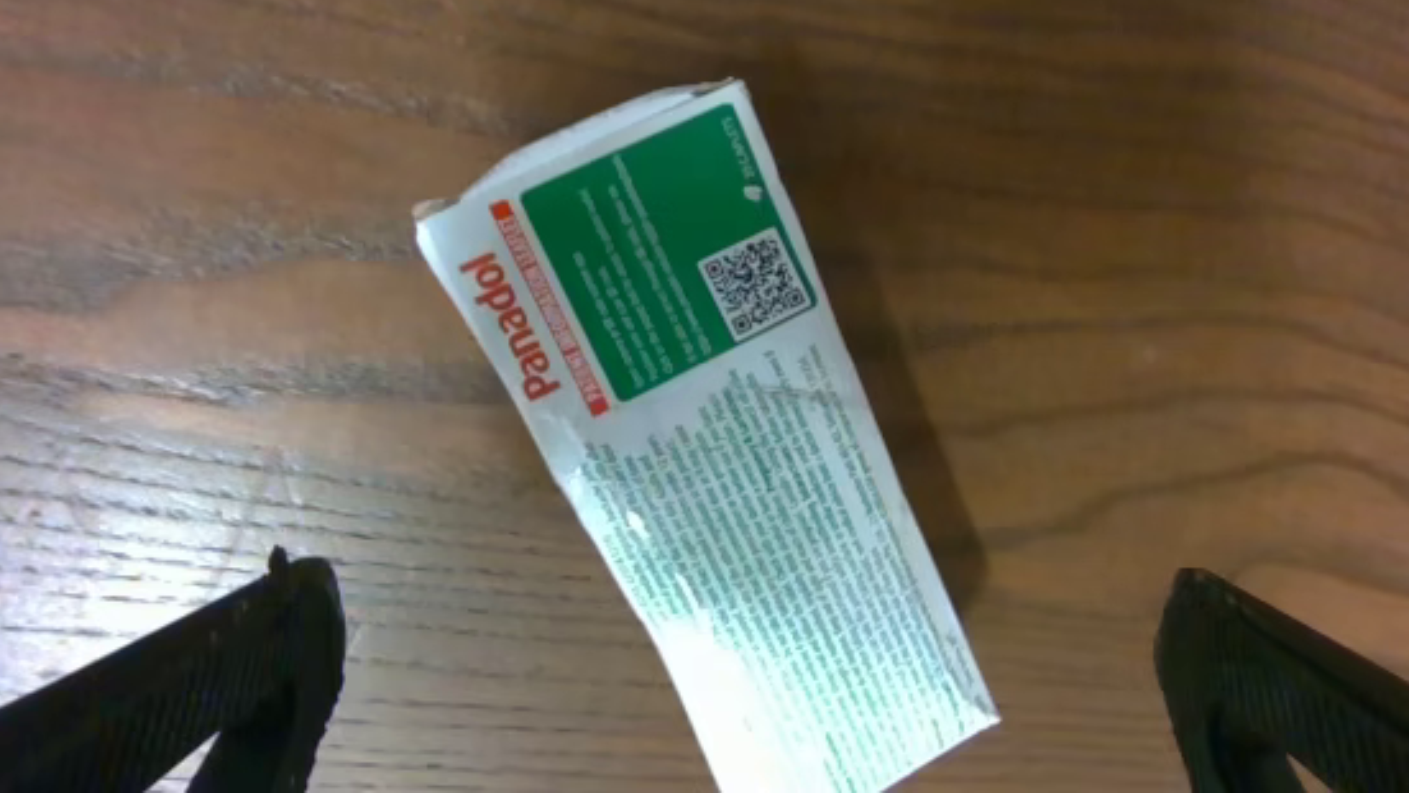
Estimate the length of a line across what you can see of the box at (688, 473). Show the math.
Actual size ≈ 4.7 cm
Edges: (580, 517), (869, 400)
Size in the image = √((869 - 580)² + (517 - 400)²) = 312 px
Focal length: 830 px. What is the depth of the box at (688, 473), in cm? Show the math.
Depth = focal length · actual size / size in the image = 830 · 4.7 / 312 = 12.5 cm
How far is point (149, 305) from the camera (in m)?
0.135
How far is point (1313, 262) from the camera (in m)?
0.180
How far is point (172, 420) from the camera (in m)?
0.137
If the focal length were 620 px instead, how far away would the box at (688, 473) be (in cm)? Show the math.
Depth = focal length · actual size / size in the image = 620 · 4.7 / 312 = 9.3 cm
